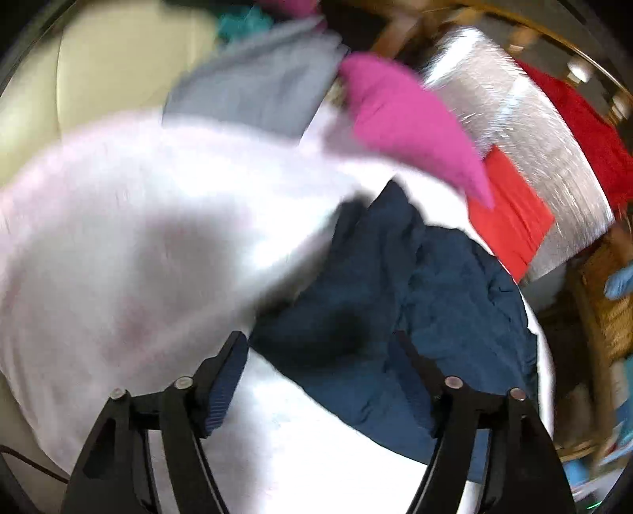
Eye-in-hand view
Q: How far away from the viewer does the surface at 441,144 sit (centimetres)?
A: 37.7 centimetres
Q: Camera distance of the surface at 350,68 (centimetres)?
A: 39.3 centimetres
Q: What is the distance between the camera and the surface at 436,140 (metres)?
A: 0.370 metres
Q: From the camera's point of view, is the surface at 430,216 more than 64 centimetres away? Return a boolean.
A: false
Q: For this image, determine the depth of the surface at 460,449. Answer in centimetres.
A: 4.2 centimetres
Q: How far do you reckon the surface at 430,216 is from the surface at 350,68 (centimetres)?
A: 38.1 centimetres
